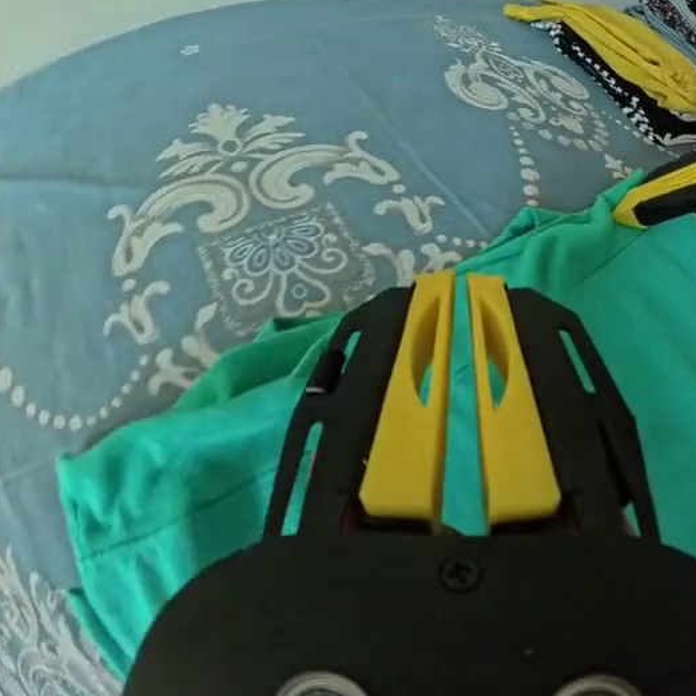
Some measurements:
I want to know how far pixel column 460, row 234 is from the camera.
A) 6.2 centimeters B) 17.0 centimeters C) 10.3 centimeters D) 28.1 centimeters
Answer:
D
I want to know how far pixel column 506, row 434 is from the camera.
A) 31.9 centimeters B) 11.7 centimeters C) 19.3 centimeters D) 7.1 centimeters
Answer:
D
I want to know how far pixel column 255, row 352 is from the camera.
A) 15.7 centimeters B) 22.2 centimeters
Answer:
B
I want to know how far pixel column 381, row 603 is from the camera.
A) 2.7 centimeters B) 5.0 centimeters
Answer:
B
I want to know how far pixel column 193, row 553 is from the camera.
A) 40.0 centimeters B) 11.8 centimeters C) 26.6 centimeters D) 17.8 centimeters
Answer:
D
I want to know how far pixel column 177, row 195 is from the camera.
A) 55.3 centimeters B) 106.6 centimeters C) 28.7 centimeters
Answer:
C
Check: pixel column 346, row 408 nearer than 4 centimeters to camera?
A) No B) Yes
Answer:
A
